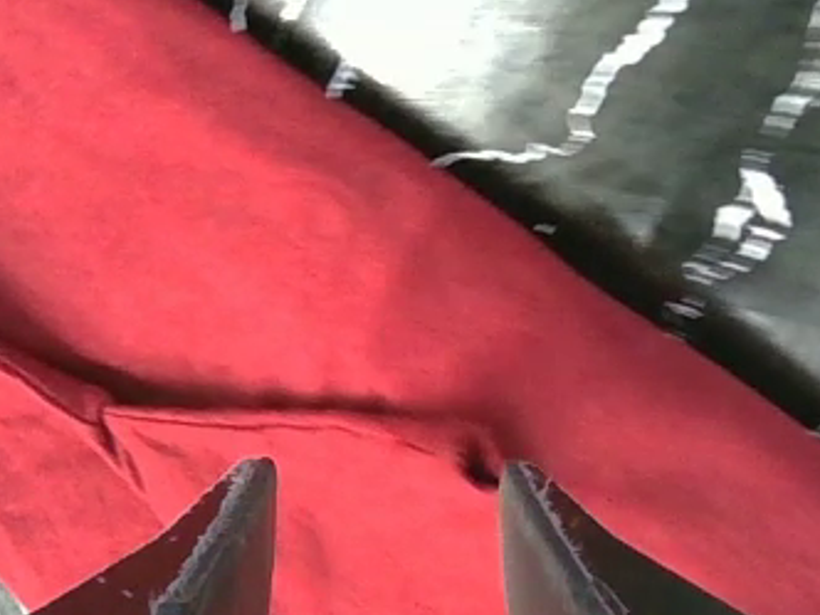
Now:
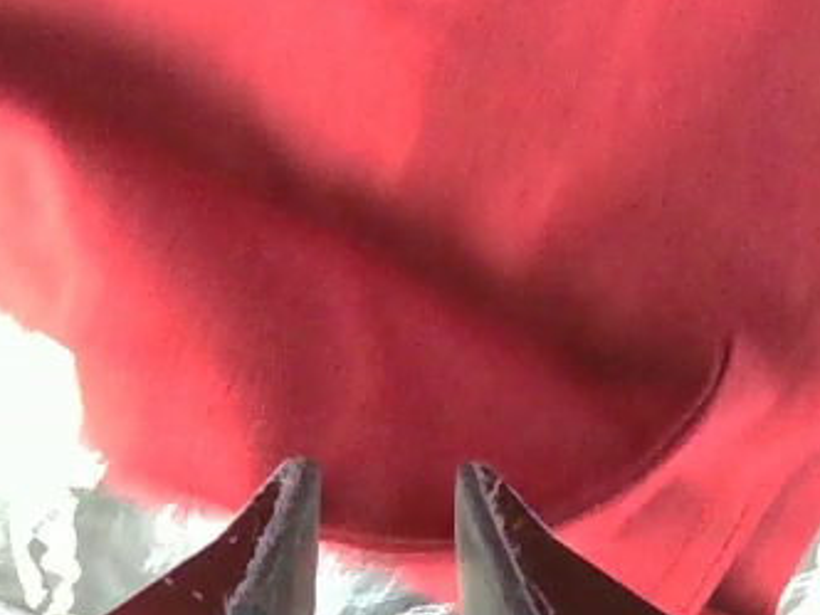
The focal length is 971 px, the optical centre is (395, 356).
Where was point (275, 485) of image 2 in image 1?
on the gripper
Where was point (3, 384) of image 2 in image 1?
out of view
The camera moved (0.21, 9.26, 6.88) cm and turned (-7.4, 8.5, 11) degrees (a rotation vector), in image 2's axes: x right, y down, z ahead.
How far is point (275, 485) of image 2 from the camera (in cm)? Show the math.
Match in image 1: it moves with the camera, so can't triangulate
Depth by eye: about 13.2 cm
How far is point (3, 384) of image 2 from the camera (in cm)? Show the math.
Match in image 1: out of view, so can't triangulate
Depth by eye: about 25.0 cm
